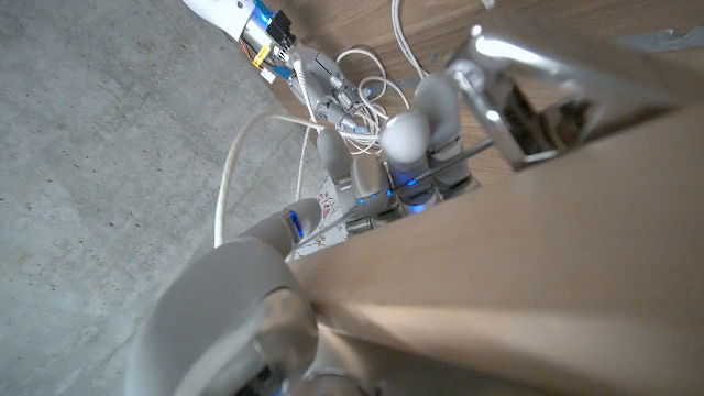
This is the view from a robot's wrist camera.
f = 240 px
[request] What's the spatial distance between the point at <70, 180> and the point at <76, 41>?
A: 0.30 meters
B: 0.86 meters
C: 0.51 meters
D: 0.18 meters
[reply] A
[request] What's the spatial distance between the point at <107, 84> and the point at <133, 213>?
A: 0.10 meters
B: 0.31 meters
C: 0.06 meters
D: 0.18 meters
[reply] B
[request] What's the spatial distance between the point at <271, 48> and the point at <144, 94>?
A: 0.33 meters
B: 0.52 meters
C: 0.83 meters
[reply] B
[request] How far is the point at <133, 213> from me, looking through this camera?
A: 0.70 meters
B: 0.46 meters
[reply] A
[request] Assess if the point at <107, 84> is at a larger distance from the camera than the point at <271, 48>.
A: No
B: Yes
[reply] B
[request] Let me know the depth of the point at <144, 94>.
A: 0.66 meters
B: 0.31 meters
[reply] A
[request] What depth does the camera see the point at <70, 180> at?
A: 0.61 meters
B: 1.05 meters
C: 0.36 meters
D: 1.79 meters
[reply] A
